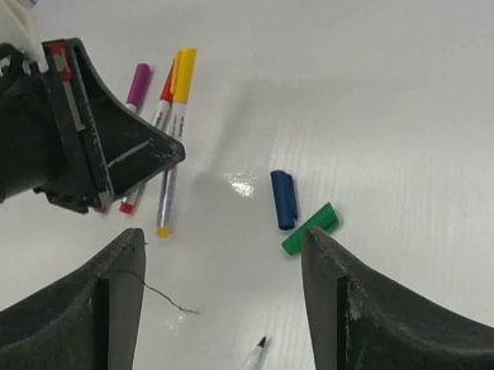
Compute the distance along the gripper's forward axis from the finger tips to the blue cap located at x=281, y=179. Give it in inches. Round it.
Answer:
approx. 5 inches
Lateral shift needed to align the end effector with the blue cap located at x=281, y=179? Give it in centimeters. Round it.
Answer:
right 4 centimeters
